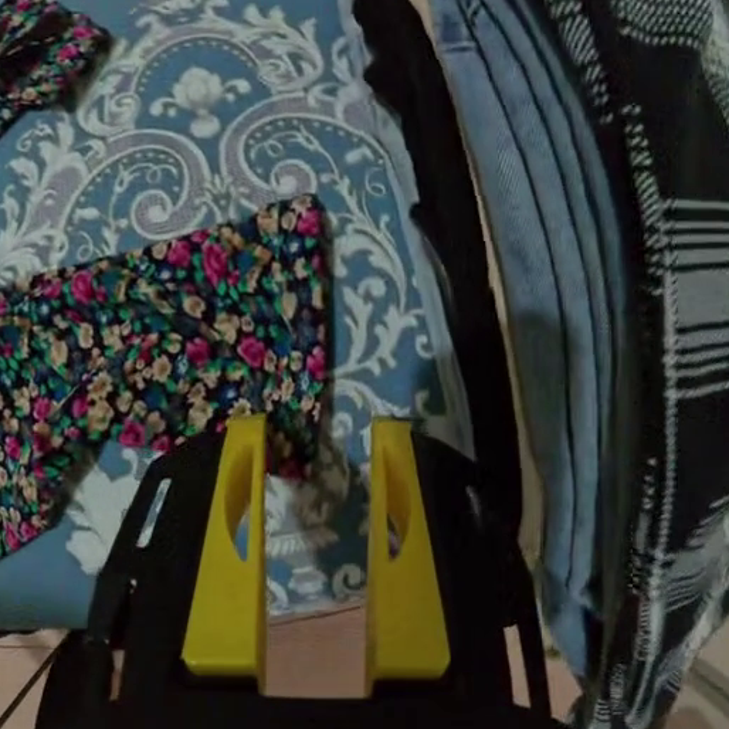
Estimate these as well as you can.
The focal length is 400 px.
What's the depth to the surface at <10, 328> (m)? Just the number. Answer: 0.218
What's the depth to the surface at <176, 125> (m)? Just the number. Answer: 0.256
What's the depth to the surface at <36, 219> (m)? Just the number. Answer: 0.232
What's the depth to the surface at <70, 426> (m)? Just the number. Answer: 0.219
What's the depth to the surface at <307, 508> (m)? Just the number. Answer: 0.248
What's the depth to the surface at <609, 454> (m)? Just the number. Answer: 0.126
